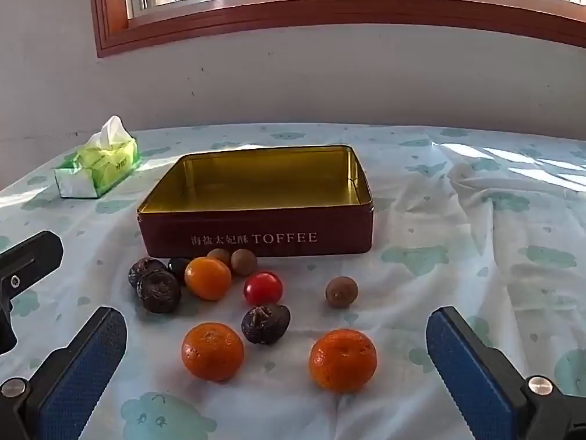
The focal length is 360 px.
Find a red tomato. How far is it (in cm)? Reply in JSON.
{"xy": [263, 288], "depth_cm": 27.2}
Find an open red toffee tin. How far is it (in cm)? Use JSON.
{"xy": [256, 238], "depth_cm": 33.9}
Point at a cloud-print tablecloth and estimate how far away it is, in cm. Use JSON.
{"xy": [541, 276], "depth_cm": 26.6}
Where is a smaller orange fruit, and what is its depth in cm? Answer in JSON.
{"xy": [207, 278], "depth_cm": 28.7}
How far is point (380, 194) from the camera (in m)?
0.440
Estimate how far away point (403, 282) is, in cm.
29.1
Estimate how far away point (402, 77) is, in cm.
76.2
